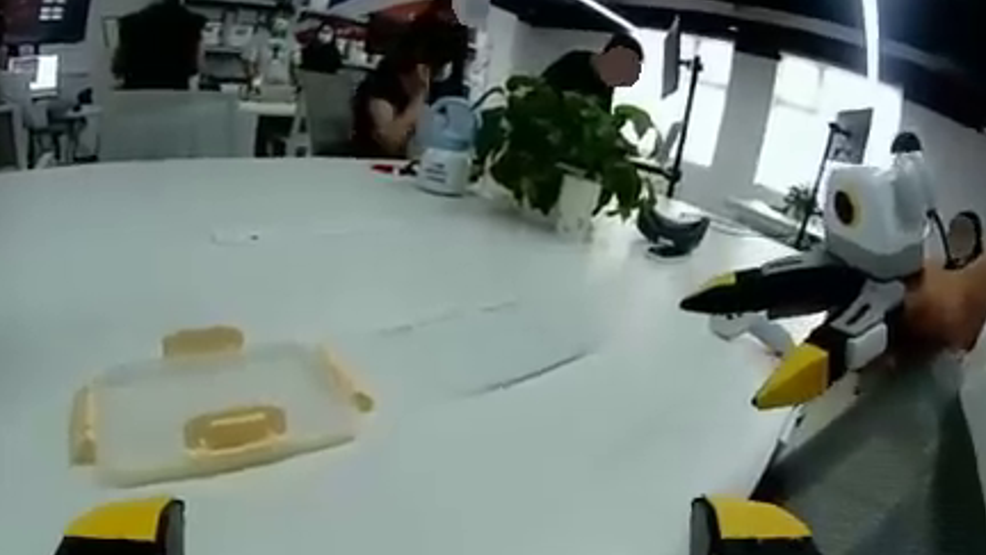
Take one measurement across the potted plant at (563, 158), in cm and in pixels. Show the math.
Actual span ≈ 32.7 cm
Endpoints: (478, 134), (645, 183)
Apparent span = √((645 − 478)² + (183 − 134)²) = 174 px
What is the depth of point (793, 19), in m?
3.89
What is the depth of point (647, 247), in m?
0.94
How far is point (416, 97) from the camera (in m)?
1.72
